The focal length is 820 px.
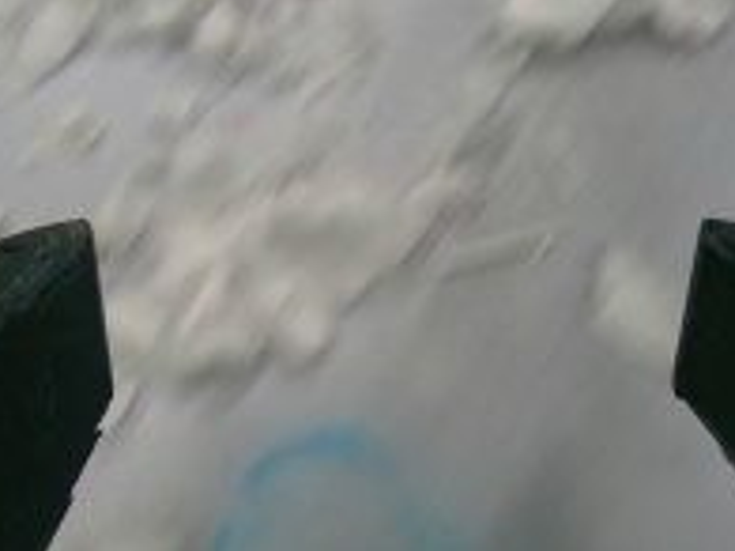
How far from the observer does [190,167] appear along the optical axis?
0.210m

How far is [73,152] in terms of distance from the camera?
228mm

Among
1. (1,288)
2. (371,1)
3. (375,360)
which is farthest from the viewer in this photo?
(371,1)

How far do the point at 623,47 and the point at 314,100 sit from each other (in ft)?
0.253

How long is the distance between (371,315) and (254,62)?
0.094 m

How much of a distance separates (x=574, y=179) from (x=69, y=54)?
0.164 metres

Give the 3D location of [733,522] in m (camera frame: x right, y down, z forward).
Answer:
(0.060, 0.041, 0.133)

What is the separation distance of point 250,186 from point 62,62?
0.098 m

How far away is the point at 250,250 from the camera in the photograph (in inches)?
7.19

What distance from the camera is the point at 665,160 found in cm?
17.9

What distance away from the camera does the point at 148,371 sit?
0.578ft

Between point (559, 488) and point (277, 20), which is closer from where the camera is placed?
point (559, 488)

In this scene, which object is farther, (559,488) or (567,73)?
(567,73)

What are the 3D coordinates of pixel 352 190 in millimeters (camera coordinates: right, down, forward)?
(-4, -19, 190)

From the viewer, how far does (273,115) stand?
0.706ft

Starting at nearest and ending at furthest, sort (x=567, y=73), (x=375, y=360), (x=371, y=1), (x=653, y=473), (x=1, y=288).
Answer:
1. (x=1, y=288)
2. (x=653, y=473)
3. (x=375, y=360)
4. (x=567, y=73)
5. (x=371, y=1)

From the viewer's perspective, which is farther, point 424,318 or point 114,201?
point 114,201

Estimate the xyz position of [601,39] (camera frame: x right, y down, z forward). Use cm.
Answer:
(5.7, -5.7, 20.5)

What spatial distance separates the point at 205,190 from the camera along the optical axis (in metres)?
0.203

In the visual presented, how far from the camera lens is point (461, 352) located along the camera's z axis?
0.163 m

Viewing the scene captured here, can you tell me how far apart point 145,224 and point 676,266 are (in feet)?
0.400

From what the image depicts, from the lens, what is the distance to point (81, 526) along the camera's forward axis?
0.521 ft

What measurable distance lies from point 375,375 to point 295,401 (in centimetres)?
1.7
